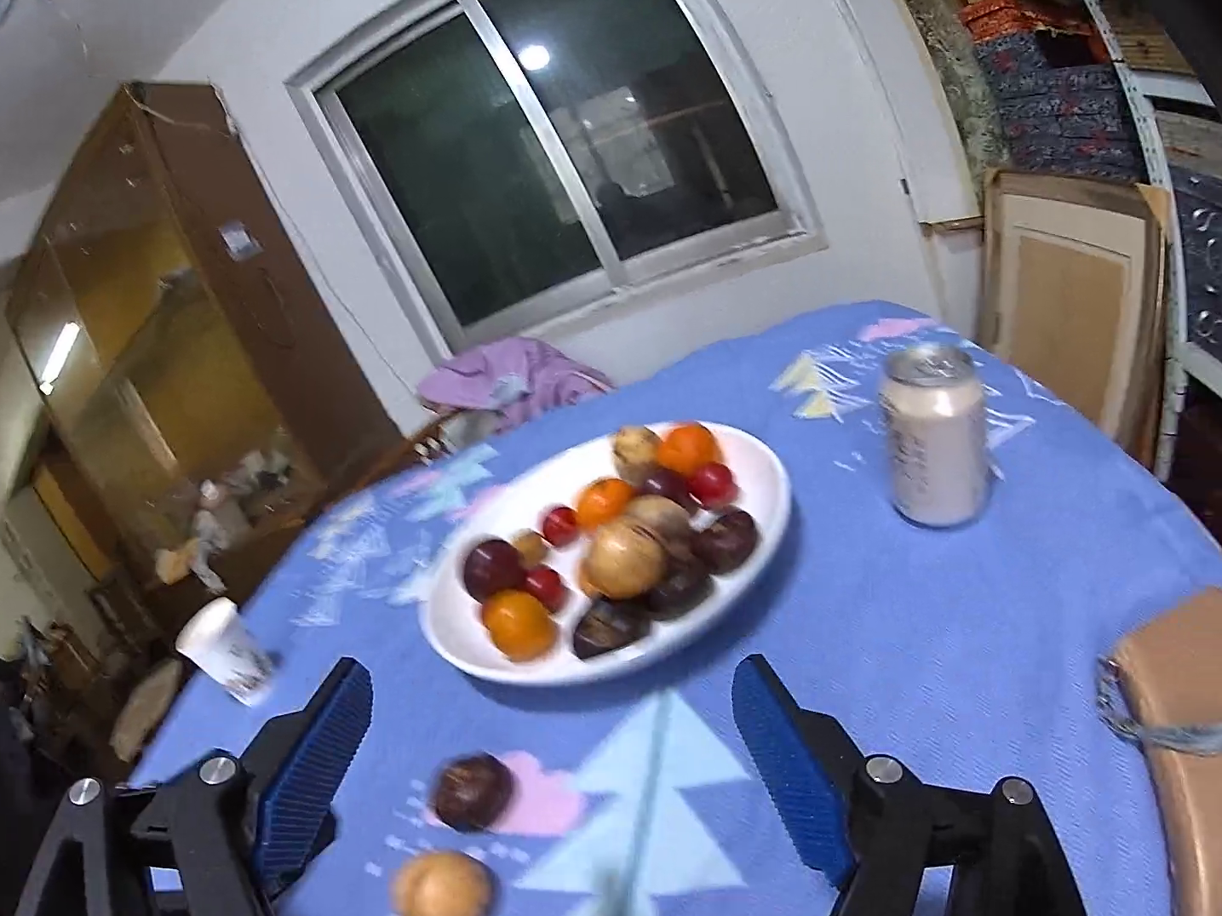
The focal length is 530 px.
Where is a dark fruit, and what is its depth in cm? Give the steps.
Position in the image: (491, 566)
Edges: (462, 580), (520, 556)
Size in the image = sqrt((520 - 462)^2 + (580 - 556)^2) = 63 px
True size: about 3.7 cm
Distance = focal length * true size / size in the image = 530 * 3.7 / 63 = 31.1 cm
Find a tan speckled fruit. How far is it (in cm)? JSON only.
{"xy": [439, 893], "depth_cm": 17.6}
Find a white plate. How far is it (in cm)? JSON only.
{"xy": [449, 616], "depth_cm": 34.1}
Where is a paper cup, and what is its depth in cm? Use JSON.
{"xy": [217, 643], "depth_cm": 38.7}
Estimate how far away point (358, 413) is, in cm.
145.9
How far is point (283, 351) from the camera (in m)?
1.205
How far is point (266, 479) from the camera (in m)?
1.579
